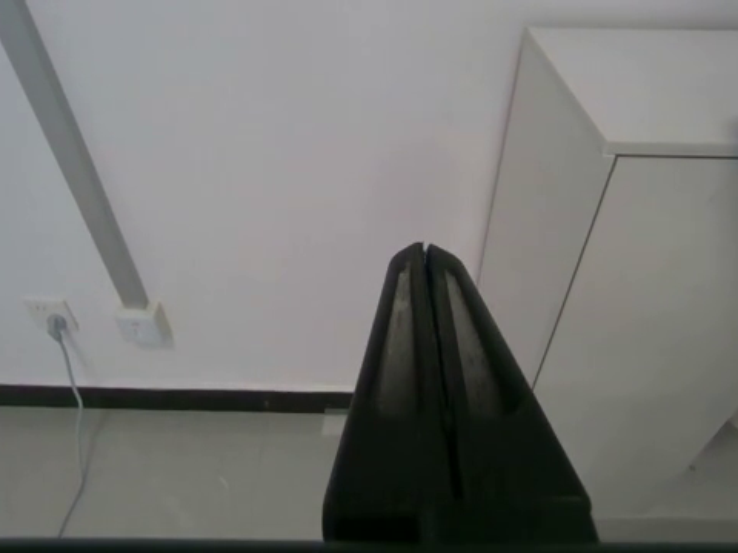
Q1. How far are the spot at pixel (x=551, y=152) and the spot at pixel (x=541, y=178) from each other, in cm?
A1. 3.0 centimeters

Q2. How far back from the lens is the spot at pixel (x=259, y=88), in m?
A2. 0.594 meters

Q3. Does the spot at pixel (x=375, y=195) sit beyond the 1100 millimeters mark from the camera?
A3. No

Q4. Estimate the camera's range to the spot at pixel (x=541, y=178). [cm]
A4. 46.9 centimeters

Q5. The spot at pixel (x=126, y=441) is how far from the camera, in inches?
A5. 38.8 inches

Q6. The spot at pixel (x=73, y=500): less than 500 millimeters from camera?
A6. No

